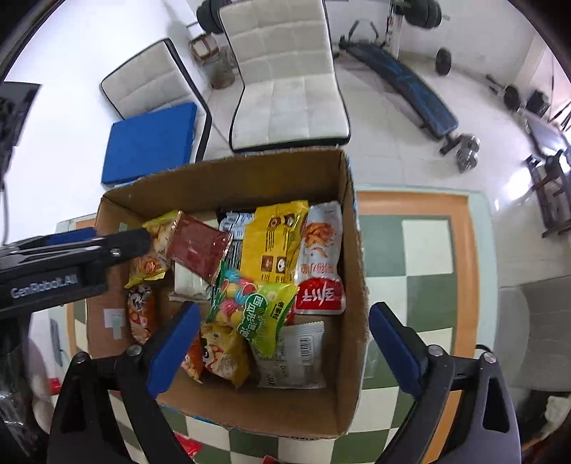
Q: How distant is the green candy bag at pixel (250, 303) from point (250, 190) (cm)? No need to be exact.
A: Looks like 13 cm.
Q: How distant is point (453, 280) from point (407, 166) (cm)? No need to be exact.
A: Looks like 103 cm.
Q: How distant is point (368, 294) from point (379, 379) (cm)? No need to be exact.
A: Looks like 13 cm.
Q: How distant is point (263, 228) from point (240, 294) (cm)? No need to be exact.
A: Looks like 8 cm.
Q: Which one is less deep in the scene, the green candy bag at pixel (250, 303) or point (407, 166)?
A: The green candy bag at pixel (250, 303) is nearer.
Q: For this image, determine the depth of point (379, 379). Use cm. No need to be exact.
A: Maybe 24 cm.
